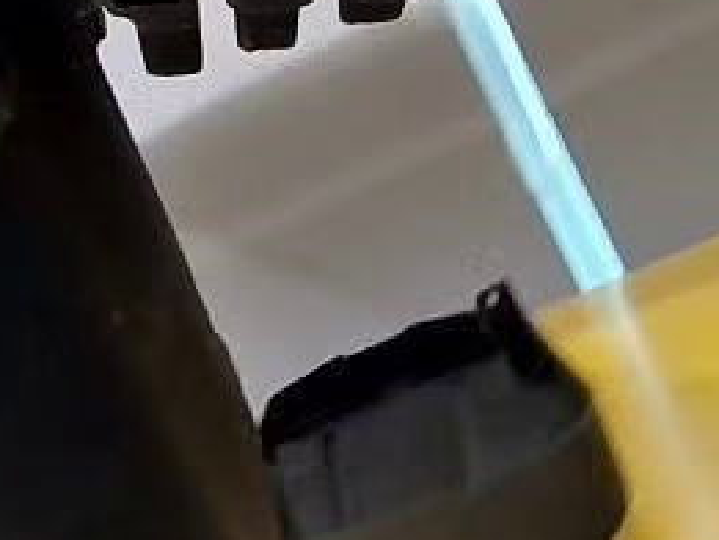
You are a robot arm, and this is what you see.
Question: Is the point at x=499, y=530 set back farther from the camera than the point at x=111, y=320? Answer yes or no.
Answer: Yes.

Question: How far are the point at x=111, y=320 and the point at x=238, y=489 from each other, in centimetres?
Answer: 2.2 centimetres.

Question: Distance from camera to the point at x=106, y=530: does it exceed 14 centimetres? Answer yes or no.
Answer: No.

